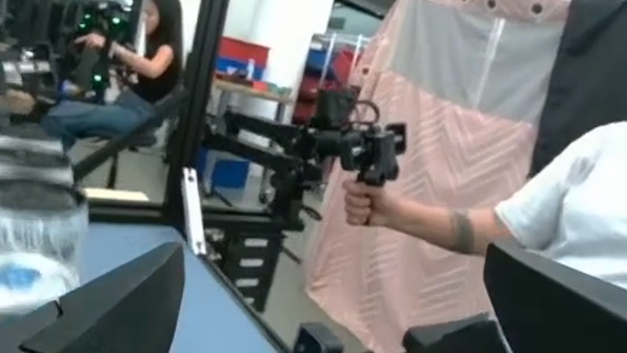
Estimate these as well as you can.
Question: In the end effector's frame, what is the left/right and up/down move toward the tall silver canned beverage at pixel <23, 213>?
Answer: left by 13.3 centimeters, down by 2.9 centimeters

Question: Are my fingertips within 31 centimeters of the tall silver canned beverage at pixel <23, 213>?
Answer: yes

